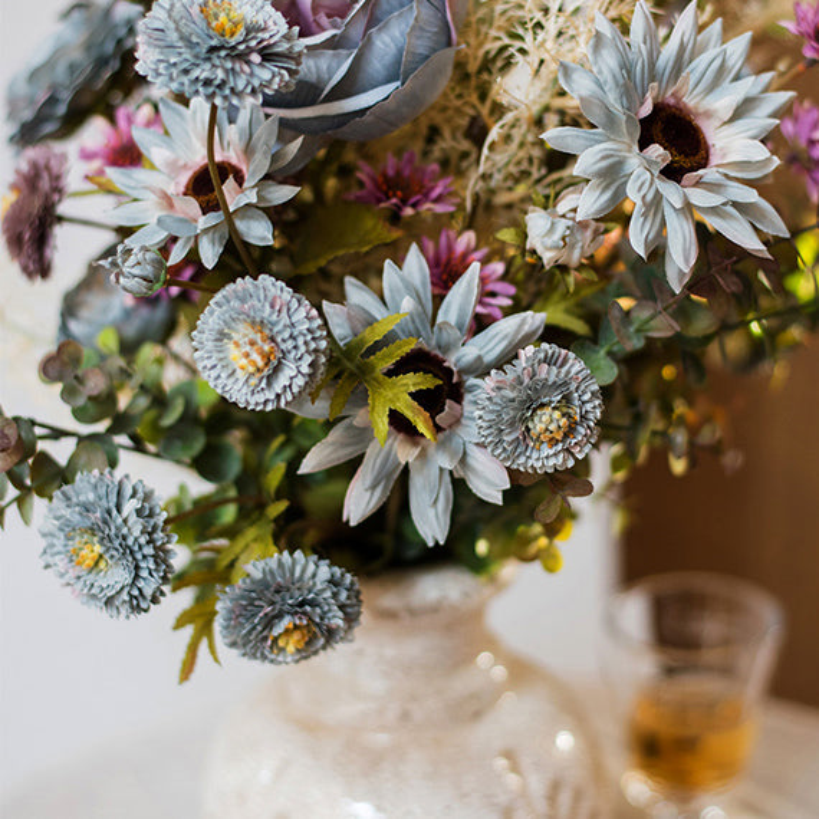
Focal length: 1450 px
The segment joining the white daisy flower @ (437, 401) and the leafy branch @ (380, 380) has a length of 2.6 cm.
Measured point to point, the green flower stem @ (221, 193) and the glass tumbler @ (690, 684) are 39.4 cm apart.
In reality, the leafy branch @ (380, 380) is 3.8 cm wide.
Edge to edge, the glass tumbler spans 7.6 cm.
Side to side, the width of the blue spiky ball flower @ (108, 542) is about 4.4 cm.
